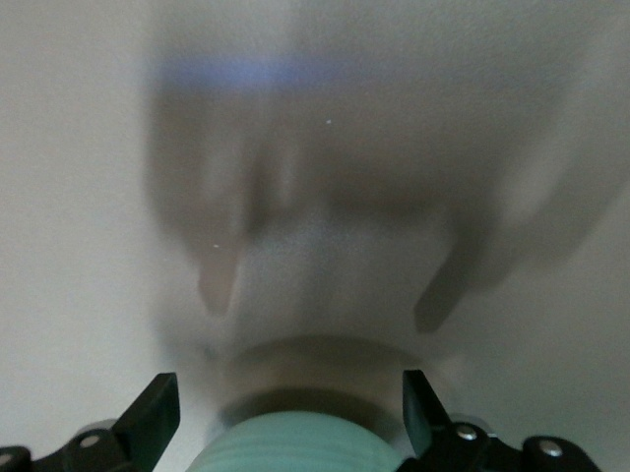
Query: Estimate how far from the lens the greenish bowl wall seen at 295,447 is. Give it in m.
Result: Its depth is about 0.154 meters.
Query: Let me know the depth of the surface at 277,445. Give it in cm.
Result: I'd estimate 15.6 centimeters.
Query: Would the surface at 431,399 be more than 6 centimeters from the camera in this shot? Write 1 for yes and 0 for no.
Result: 1
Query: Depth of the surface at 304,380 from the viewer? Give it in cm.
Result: It's roughly 18.7 centimeters from the lens.
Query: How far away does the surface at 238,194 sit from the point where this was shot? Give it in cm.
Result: Looks like 13.7 centimeters.
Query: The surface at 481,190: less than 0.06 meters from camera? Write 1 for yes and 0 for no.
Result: 0
